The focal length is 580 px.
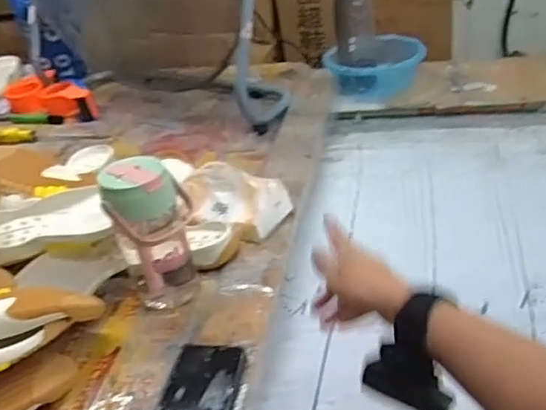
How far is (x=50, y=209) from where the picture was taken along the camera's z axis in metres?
0.812

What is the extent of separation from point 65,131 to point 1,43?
122.1cm

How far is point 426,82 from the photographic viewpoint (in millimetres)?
1275

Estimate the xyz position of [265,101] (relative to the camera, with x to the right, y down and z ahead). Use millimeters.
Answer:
(-11, -223, 1325)

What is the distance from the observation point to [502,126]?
3.829 feet

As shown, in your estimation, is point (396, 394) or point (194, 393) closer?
point (396, 394)

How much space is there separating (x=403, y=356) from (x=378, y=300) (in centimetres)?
5.1

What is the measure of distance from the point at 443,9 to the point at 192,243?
1.549 m

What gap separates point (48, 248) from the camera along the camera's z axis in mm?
757

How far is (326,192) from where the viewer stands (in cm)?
104.4

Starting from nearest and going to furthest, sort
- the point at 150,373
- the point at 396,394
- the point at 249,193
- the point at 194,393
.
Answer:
the point at 396,394 < the point at 194,393 < the point at 150,373 < the point at 249,193

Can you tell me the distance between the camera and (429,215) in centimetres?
94.8

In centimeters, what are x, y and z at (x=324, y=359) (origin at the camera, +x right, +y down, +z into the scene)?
(6.5, 19.5, 70.3)

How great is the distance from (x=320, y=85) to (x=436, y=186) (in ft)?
1.315

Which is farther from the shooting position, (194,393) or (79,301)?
(79,301)

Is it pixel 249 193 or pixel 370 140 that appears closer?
pixel 249 193

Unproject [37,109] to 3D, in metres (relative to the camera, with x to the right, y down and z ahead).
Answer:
(-0.520, -0.205, 1.394)

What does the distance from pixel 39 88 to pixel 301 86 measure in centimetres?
58.2

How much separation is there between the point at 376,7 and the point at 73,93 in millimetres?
1205

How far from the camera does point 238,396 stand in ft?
2.006

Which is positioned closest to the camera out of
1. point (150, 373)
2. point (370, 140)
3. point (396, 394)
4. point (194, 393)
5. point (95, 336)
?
point (396, 394)

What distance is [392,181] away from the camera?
106.0cm

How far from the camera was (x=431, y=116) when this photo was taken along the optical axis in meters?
1.241
